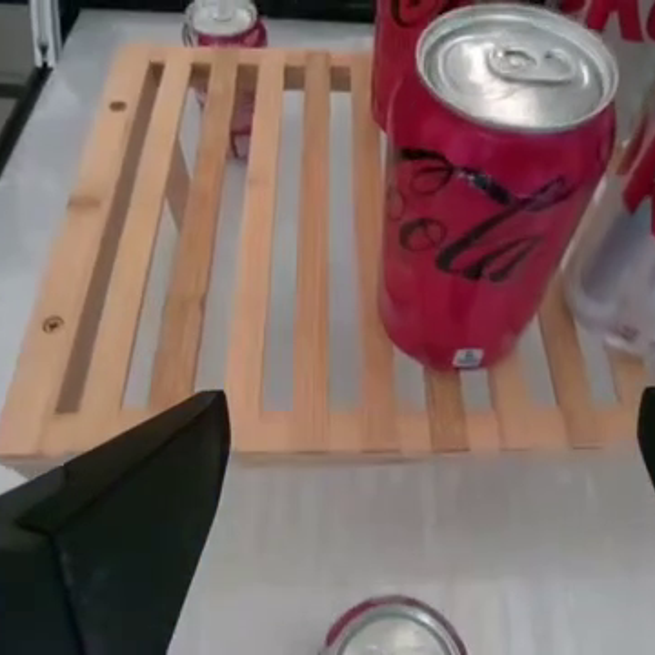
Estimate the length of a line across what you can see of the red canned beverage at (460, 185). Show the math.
Real span ≈ 5.8 cm
Opposite edges: (389, 181), (592, 193)
Apparent span = √((592 − 389)² + (193 − 181)²) = 203 px
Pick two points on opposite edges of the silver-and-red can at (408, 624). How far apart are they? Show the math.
Real span ≈ 4.7 cm
Opposite edges: (333, 624), (450, 624)
Apparent span = 450 − 333 = 117 px
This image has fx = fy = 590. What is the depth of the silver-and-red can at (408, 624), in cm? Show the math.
Distance from the camera = focal length × real span ÷ apparent span = 590 × 4.7 ÷ 117 = 23.7 cm
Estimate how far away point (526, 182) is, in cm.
15.2
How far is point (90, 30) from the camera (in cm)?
62.6
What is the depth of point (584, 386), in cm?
24.5
